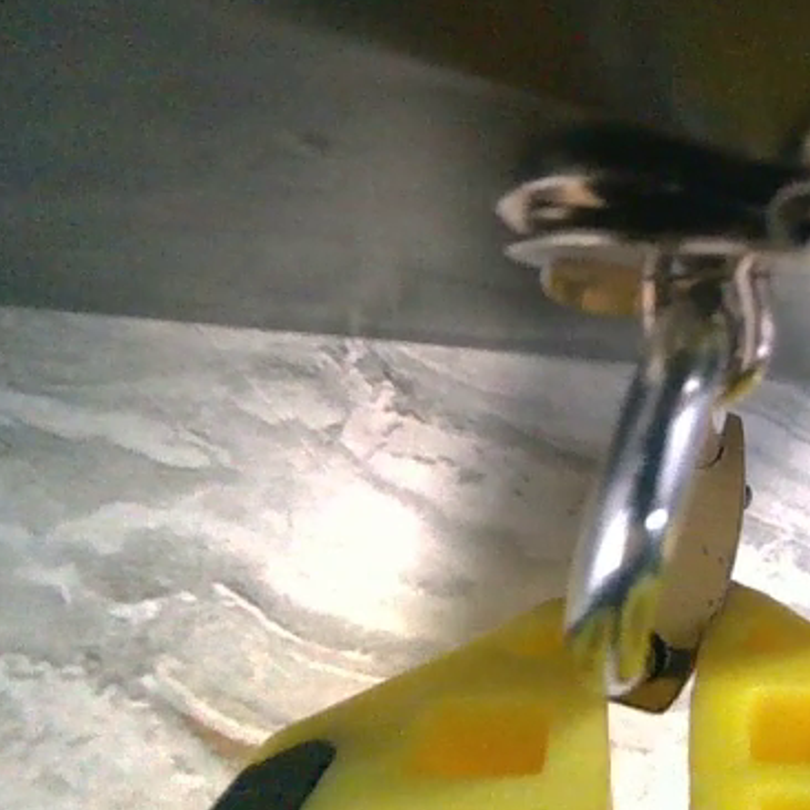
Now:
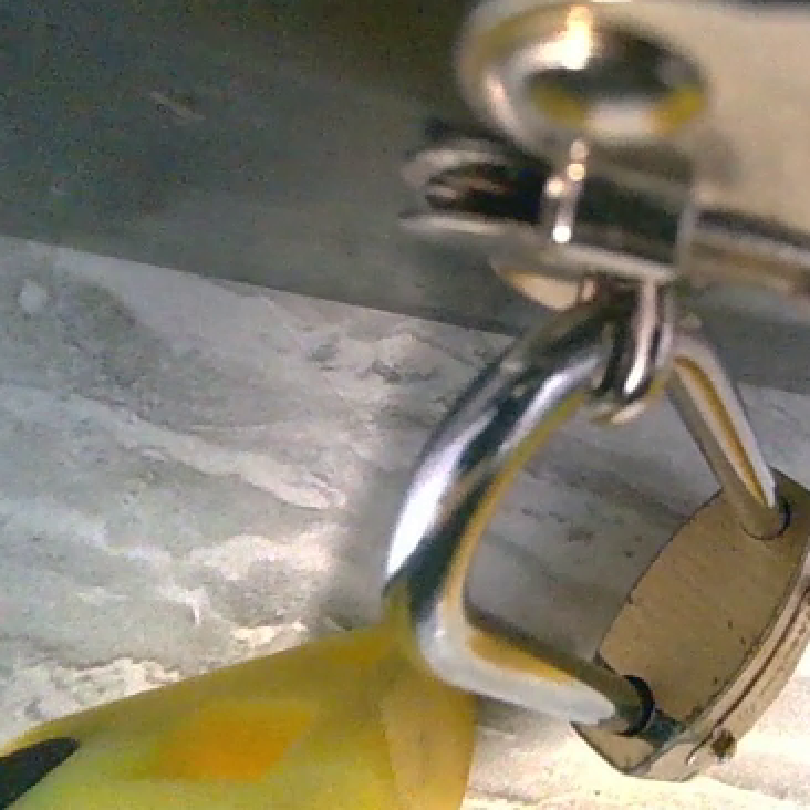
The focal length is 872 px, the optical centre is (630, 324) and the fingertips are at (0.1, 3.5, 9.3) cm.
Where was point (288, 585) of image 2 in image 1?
[173, 553]
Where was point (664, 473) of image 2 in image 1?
[543, 412]
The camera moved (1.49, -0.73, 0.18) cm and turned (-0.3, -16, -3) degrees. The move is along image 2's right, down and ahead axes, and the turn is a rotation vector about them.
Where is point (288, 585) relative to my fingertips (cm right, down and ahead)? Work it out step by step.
In image 1: (173, 553)
Lens distortion: small
With the camera's turn undone = (173, 553) rotated by (0.3, 16, 3) degrees = (441, 510)
Disparity in x = 441 - 288 = 153 px
Pixels from centre = 441 - 630 = -189 px
Depth = (focal length × move right - pixels from centre × move ahead) / disparity = (872 × 1.49 - (-189) × 0.18) / 153 = (1299.28 - (-34.02)) / 153 = 1333.3 / 153 = 8.7 cm
Right of the camera = (x - centre x) × depth / focal length = (288 - 630) × 8.7 / 872 = -3.4 cm
Down from the camera = (y - centre y) × depth / focal length = (585 - 324) × 8.7 / 872 = 2.6 cm
From the fingertips = (right, down, depth) - fingertips = (-3.4, 2.6, 8.7) - (0.1, 3.5, 9.3) = (-3.5, -0.9, -0.6) cm
Between the fingers? maybe
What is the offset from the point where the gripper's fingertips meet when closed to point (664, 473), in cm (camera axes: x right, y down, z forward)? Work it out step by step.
In image 1: (543, 412)
Lens distortion: small
With the camera's turn undone = (543, 412) rotated by (0.3, 16, 3) degrees = (784, 410)
Disparity in x = 784 - 664 = 120 px
Pixels from centre = 784 - 630 = 154 px
Depth = (focal length × move right - pixels from centre × move ahead) / disparity = (872 × 1.49 - 154 × 0.18) / 120 = (1299.28 - 27.72) / 120 = 1271.56 / 120 = 10.6 cm
Right of the camera = (x - centre x) × depth / focal length = (664 - 630) × 10.6 / 872 = 0.4 cm
Down from the camera = (y - centre y) × depth / focal length = (473 - 324) × 10.6 / 872 = 1.8 cm
From the fingertips = (right, down, depth) - fingertips = (0.4, 1.8, 10.6) - (0.1, 3.5, 9.3) = (0.3, -1.7, 1.3) cm
Between the fingers? no
